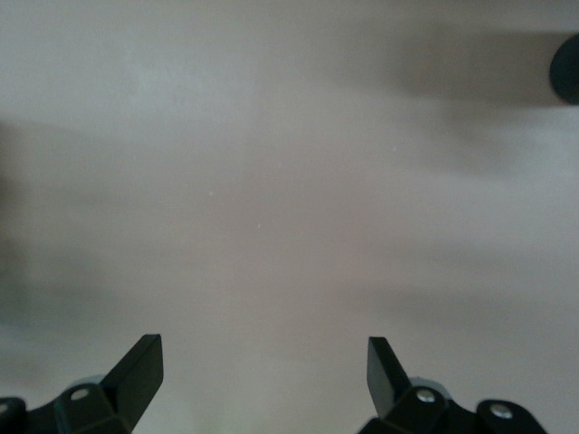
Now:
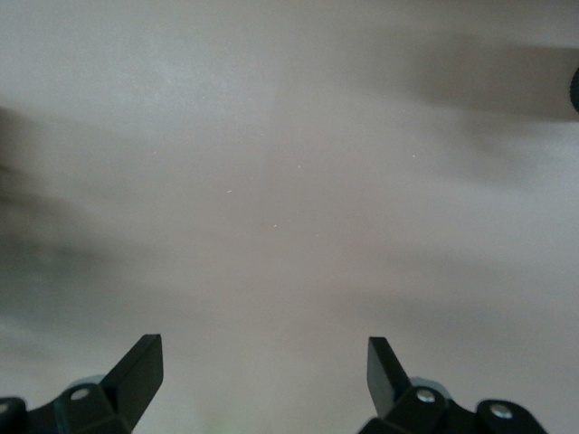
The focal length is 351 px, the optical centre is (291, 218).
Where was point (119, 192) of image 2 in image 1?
[101, 198]
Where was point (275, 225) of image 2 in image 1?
[258, 225]
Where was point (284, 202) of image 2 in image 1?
[266, 202]
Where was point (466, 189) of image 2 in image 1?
[449, 180]
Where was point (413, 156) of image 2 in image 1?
[394, 149]
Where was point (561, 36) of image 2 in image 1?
[537, 20]
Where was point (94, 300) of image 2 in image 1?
[82, 308]
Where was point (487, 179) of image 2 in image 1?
[469, 169]
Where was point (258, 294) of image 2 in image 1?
[245, 295]
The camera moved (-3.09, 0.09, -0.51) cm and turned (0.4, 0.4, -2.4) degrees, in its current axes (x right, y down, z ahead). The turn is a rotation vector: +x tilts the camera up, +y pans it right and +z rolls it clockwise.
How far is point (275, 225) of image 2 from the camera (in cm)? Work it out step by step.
In image 1: (258, 225)
Lens distortion: small
Without the rotation = (258, 225) rotated by (-0.4, -0.4, 2.4) degrees = (255, 226)
Shift in x = 255 - 275 = -20 px
Pixels from centre = 255 - 291 = -36 px
Depth = (focal length * move right - pixels from centre * move ahead) / shift = (351 * (-3.09) - (-36) * (-0.51)) / (-20) = (-1084.59 - 18.36) / (-20) = -1102.95 / (-20) = 55.1 cm
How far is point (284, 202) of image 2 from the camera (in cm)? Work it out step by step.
In image 1: (266, 202)
Lens distortion: small
Without the rotation = (266, 202) rotated by (-0.4, -0.4, 2.4) degrees = (264, 203)
Shift in x = 264 - 284 = -20 px
Pixels from centre = 264 - 291 = -27 px
Depth = (focal length * move right - pixels from centre * move ahead) / shift = (351 * (-3.09) - (-27) * (-0.51)) / (-20) = (-1084.59 - 13.77) / (-20) = -1098.36 / (-20) = 54.9 cm
